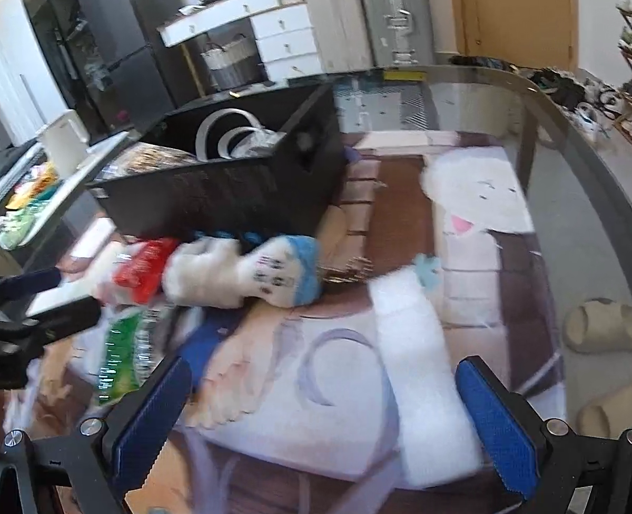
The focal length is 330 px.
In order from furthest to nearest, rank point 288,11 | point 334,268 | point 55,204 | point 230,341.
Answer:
1. point 288,11
2. point 55,204
3. point 334,268
4. point 230,341

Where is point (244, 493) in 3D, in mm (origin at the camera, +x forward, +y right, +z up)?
(111, -32, -102)

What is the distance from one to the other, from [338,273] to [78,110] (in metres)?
3.325

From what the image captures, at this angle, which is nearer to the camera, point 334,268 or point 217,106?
point 334,268

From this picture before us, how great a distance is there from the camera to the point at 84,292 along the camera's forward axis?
0.773 feet

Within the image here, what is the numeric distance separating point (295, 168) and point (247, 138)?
10.8cm

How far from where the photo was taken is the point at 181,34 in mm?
1602

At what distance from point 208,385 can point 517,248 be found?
0.192 metres

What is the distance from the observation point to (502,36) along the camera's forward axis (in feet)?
5.063

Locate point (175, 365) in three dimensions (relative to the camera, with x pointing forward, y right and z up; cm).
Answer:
(9.6, -4.7, -3.5)

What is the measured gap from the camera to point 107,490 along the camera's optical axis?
40 millimetres

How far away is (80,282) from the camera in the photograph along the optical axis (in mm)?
248

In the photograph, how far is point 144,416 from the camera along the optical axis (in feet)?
0.231

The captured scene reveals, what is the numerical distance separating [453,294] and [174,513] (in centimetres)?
18.0

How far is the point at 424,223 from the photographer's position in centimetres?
19.9

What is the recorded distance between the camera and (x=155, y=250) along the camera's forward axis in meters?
0.201

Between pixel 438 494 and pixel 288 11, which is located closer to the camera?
pixel 438 494

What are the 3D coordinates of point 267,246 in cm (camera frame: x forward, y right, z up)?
(17.1, -2.6, 0.6)

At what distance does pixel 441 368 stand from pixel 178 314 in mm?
159

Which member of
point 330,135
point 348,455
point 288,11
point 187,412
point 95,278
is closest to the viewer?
point 348,455

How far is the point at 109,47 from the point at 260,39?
1.227 meters

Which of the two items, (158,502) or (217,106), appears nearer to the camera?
(158,502)

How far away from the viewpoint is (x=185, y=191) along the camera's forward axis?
0.182 meters
